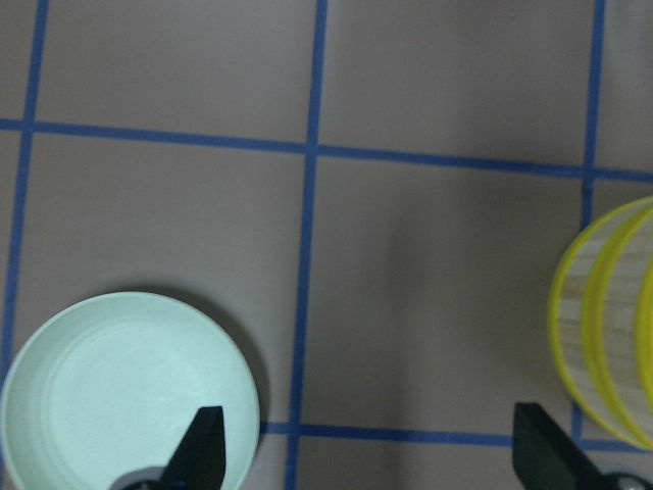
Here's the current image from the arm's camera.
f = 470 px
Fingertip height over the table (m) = 0.244
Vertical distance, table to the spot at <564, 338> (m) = 0.022
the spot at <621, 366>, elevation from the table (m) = 0.088
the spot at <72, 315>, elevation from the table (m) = 0.022
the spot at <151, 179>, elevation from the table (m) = 0.000
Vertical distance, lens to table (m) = 0.407
